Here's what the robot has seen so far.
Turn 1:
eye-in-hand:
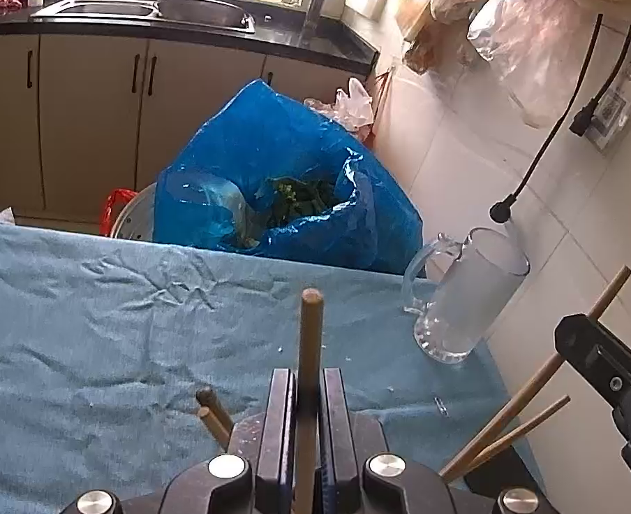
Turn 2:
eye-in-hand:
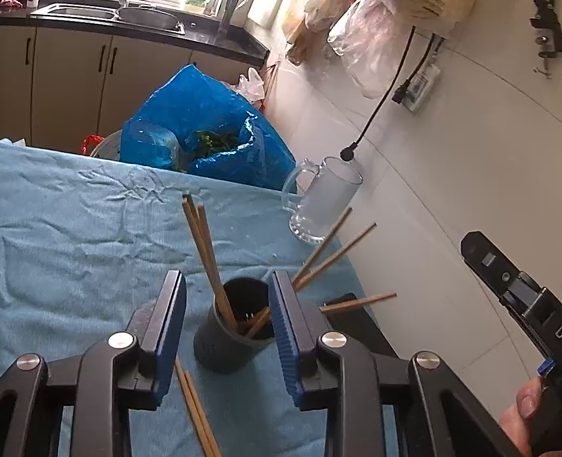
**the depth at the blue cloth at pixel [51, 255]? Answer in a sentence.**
From where the picture was taken, the blue cloth at pixel [51, 255] is about 33.6 centimeters away.

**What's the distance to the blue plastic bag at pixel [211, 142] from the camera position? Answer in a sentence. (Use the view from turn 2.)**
The camera sees the blue plastic bag at pixel [211, 142] at a depth of 84.3 centimeters.

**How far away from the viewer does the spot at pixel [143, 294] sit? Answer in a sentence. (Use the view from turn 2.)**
From where the picture was taken, the spot at pixel [143, 294] is about 37.4 centimeters away.

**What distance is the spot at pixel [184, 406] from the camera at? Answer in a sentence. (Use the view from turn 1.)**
The spot at pixel [184, 406] appears at a camera distance of 35.6 centimeters.

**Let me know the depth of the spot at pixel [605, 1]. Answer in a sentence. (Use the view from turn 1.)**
The depth of the spot at pixel [605, 1] is 36.4 centimeters.

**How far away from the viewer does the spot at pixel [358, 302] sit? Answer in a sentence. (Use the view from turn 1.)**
From the lens, the spot at pixel [358, 302] is about 53.1 centimeters away.

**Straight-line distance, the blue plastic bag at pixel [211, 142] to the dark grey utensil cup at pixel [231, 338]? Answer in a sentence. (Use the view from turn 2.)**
A straight line from the blue plastic bag at pixel [211, 142] to the dark grey utensil cup at pixel [231, 338] would be 66.7 centimeters long.

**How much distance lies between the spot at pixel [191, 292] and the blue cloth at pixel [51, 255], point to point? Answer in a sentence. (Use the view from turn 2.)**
The vector from the spot at pixel [191, 292] to the blue cloth at pixel [51, 255] has a length of 19.9 centimeters.

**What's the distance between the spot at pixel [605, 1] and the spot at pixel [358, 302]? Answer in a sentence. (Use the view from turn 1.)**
Measured point to point, the spot at pixel [605, 1] and the spot at pixel [358, 302] are 50.4 centimeters apart.

